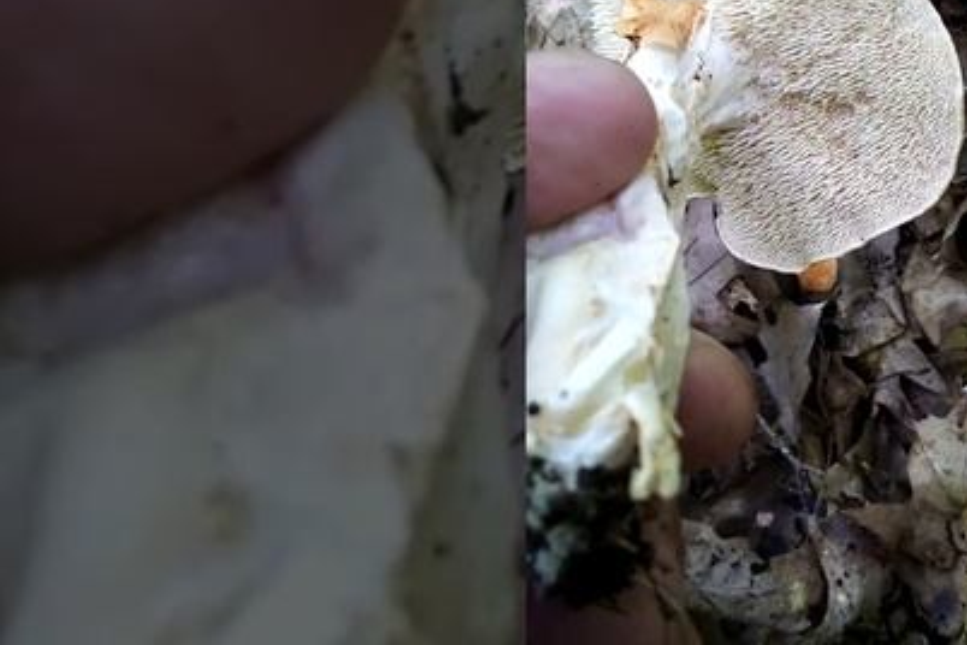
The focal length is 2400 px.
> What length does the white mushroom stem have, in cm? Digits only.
5
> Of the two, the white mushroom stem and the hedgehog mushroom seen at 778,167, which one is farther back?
hedgehog mushroom
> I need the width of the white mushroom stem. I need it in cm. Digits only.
2
